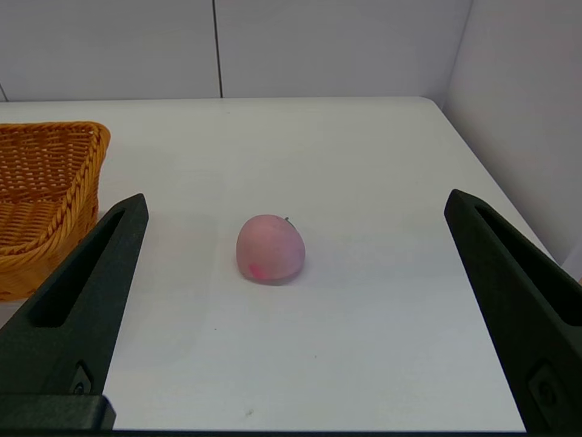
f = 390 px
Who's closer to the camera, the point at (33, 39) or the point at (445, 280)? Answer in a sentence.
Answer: The point at (445, 280) is nearer.
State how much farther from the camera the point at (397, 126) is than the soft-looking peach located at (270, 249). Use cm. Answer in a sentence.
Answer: That's about 27.5 cm.
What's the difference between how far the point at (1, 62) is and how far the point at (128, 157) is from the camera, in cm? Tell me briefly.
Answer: Looks like 9.0 cm.
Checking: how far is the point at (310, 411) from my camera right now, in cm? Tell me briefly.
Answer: 26.5 cm or so.
